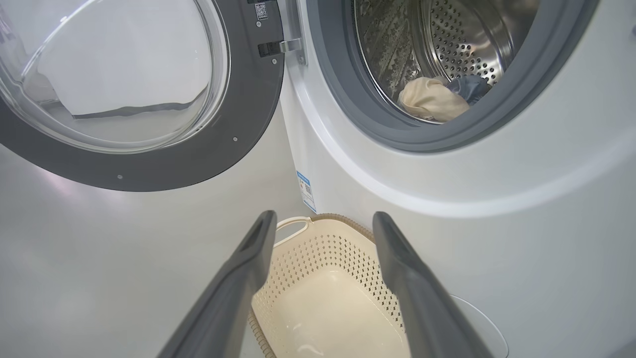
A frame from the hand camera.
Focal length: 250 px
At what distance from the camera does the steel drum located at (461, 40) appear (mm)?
Around 569 millimeters.
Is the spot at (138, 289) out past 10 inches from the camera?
yes
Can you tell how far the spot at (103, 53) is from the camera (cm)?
Roughly 32.6 centimeters.
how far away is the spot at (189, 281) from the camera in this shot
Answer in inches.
22.6 inches or so.
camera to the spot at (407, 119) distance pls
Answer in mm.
Its depth is about 376 millimeters.
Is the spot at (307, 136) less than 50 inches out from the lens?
yes
